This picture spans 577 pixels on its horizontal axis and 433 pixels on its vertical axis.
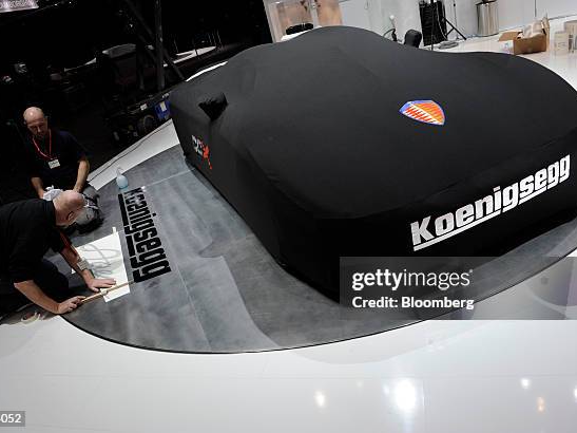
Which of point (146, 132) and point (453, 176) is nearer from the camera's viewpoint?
point (453, 176)

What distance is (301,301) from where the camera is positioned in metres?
2.18

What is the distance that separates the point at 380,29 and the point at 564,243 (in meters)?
5.57

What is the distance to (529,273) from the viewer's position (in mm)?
2028

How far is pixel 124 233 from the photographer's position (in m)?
3.32

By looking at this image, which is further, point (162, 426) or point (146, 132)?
point (146, 132)

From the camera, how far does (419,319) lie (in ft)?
6.37

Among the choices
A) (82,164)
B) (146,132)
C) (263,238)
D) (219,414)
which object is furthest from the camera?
(146,132)

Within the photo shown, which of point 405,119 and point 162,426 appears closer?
point 162,426

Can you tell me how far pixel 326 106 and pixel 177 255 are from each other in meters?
1.32

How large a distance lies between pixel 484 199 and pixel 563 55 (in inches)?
152

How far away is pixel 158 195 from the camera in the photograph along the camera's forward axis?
380 cm

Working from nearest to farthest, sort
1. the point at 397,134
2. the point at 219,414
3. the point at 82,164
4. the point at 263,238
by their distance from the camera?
the point at 219,414
the point at 397,134
the point at 263,238
the point at 82,164

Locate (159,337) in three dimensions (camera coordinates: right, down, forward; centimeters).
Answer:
(-63, 59, 222)

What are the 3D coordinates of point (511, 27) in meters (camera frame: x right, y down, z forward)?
(3.09, -2.62, 6.38)

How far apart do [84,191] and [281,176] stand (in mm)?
2326

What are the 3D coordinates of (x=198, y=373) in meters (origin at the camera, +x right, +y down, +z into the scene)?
(-0.39, 0.67, 1.96)

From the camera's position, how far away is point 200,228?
3.10 metres

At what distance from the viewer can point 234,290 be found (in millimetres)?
2385

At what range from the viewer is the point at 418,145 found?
6.57 ft

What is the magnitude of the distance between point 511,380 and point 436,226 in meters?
0.62

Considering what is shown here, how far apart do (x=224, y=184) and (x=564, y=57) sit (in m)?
3.93

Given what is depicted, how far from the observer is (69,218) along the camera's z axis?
2420mm
